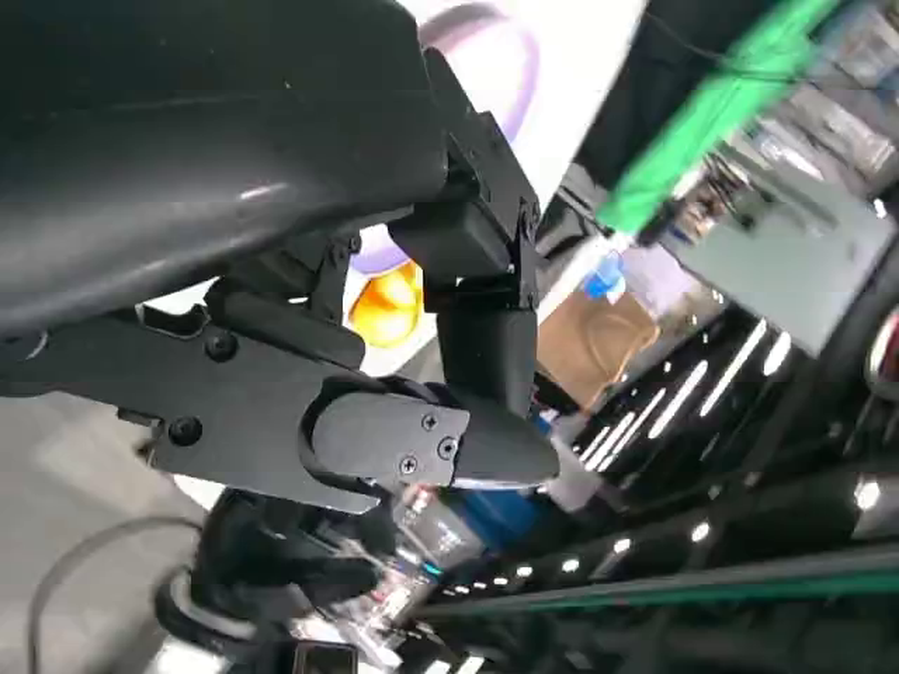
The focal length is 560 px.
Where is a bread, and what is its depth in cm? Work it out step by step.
Position in the image: (388, 302)
Opposite edges: (364, 287), (419, 321)
Size in pixels = sqrt((419 - 364)**2 + (321 - 287)**2) = 65 px
Physical size ~ 6.2 cm
Distance from the camera = focal length * physical size / size in pixels = 560 * 6.2 / 65 = 53.4 cm
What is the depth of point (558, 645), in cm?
425.7
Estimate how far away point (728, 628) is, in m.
2.925
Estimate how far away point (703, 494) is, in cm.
417.3
